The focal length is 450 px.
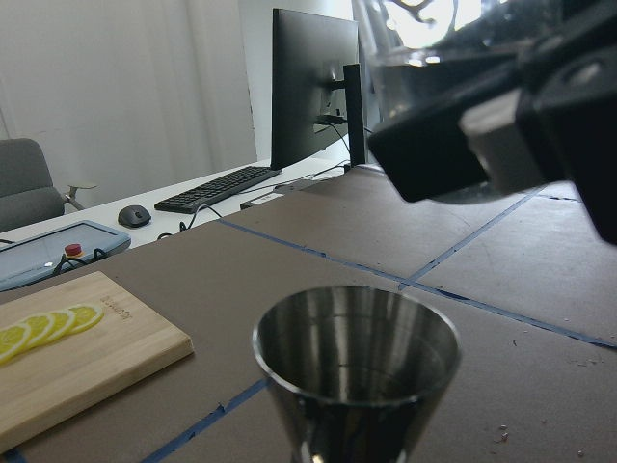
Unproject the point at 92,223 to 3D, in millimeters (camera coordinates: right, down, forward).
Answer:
(-513, -25, 1059)

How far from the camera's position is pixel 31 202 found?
204.2 cm

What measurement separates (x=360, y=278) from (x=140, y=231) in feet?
2.30

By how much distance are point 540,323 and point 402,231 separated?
0.27 m

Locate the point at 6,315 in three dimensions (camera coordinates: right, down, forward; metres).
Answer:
(-0.335, 0.091, 0.494)

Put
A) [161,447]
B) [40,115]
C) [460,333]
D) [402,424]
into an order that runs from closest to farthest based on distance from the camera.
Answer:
[402,424] → [161,447] → [460,333] → [40,115]

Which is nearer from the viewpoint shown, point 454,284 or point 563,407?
point 563,407

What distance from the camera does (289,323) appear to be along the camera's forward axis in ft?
0.47

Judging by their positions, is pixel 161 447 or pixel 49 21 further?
pixel 49 21

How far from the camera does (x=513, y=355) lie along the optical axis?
394 mm

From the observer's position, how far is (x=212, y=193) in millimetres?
1281

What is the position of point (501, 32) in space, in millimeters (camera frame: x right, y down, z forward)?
(39, -41, 91)

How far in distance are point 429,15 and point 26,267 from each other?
956mm

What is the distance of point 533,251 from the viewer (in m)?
0.58

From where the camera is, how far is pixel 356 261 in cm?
59.4

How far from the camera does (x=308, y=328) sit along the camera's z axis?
5.92 inches

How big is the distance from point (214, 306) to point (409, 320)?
1.311 feet

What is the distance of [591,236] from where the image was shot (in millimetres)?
611

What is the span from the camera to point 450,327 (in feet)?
0.42

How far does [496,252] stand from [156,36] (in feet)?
8.33

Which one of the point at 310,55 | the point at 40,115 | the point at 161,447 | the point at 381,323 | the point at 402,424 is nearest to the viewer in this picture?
the point at 402,424

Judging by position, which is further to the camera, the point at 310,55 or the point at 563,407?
the point at 310,55

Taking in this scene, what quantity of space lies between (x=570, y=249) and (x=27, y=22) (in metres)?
2.51
